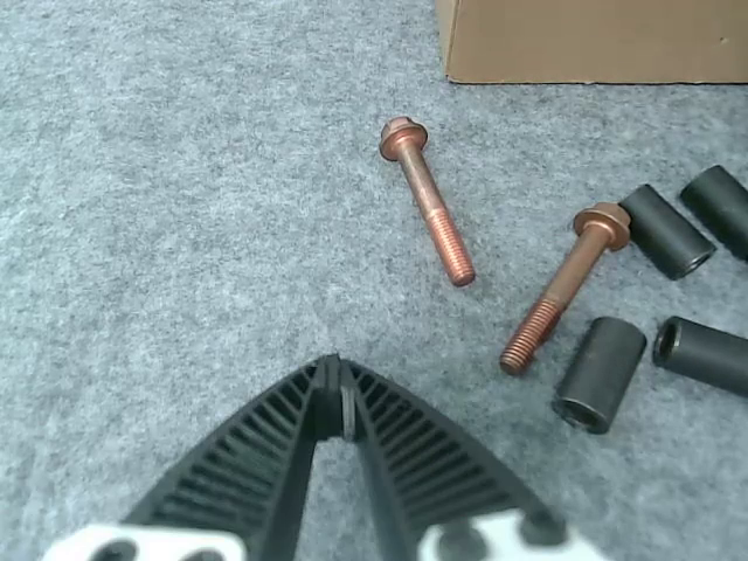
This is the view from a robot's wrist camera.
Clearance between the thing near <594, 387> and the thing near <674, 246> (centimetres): 3
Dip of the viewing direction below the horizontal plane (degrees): 60
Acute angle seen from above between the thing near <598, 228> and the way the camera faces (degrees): 31
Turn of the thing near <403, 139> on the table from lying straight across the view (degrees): 77
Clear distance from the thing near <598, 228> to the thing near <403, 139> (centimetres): 2
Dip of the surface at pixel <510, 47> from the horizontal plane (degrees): 89
